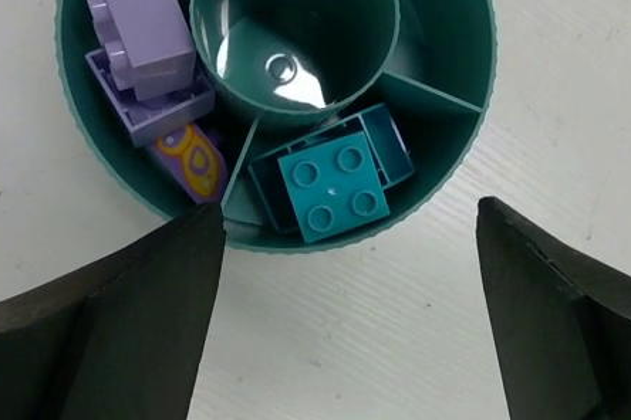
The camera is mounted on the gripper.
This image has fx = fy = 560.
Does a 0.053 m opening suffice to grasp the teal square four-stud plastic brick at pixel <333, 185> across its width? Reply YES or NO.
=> YES.
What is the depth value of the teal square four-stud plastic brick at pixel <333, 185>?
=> Approx. 19.3 cm.
